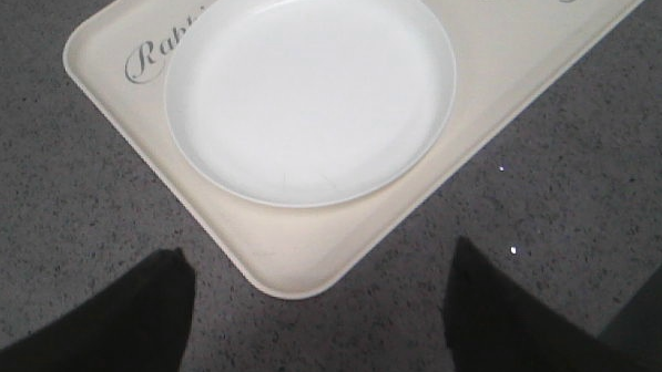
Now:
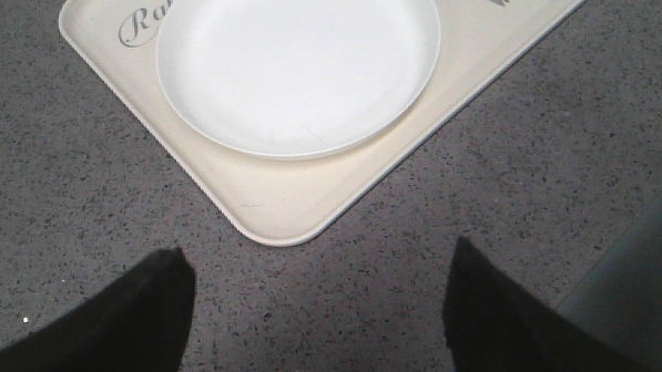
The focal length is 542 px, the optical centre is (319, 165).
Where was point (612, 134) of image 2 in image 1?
[632, 179]
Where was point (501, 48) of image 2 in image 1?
[517, 85]
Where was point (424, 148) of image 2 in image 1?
[439, 194]
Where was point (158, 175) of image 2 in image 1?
[167, 220]
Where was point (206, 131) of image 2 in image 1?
[216, 175]
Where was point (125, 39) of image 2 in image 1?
[132, 75]
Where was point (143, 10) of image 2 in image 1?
[149, 43]
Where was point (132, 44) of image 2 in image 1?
[139, 81]
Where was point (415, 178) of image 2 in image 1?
[430, 225]
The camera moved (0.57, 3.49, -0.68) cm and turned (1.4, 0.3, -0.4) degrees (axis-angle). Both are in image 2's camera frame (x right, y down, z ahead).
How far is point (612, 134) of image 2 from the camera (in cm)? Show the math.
Same point in image 1: (632, 179)
Lens distortion: small
Corrected for the turn = (632, 179) rotated by (-1.4, -0.3, 0.4) degrees = (628, 194)
Disparity in y = 194 − 134 = 60 px
Pixels from centre = 194 − 165 = 29 px
Depth = (focal length × move down − pixels from centre × move ahead) ÷ disparity = (542 × 3.49 − 29 × (-0.68)) ÷ 60 = (1891.58 − (-19.72)) ÷ 60 = 1911.3 ÷ 60 = 31.9 cm
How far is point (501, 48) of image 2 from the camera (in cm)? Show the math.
Same point in image 1: (517, 85)
Lens distortion: small
Corrected for the turn = (517, 85) rotated by (-1.4, -0.3, 0.4) degrees = (514, 100)
Disparity in y = 100 − 48 = 52 px
Pixels from centre = 100 − 165 = -65 px
Depth = (focal length × move down − pixels from centre × move ahead) ÷ disparity = (542 × 3.49 − (-65) × (-0.68)) ÷ 52 = (1891.58 − 44.2) ÷ 52 = 1847.38 ÷ 52 = 35.5 cm
